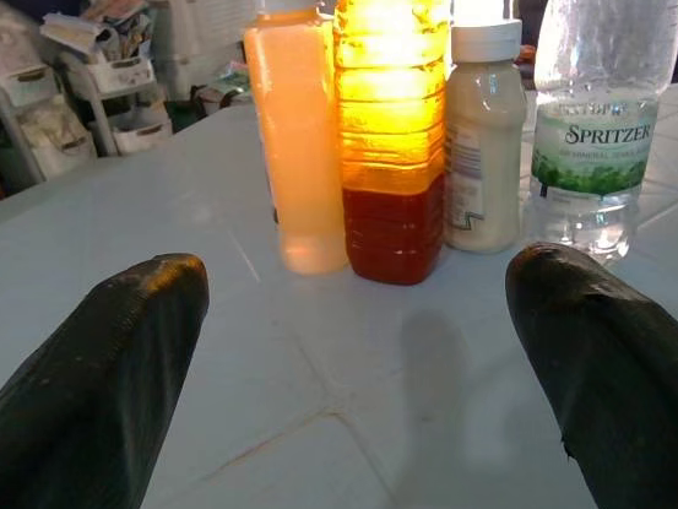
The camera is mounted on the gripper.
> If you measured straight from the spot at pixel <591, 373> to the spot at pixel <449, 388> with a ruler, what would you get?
~154 mm.
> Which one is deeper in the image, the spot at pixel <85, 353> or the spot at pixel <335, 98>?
The spot at pixel <335, 98>.
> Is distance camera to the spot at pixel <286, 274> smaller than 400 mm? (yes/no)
Yes.
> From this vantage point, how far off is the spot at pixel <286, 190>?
~309 mm.
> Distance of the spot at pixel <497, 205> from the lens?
~308 mm.
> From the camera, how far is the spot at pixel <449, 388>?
~222 mm.
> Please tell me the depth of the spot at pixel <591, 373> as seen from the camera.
~73 mm.
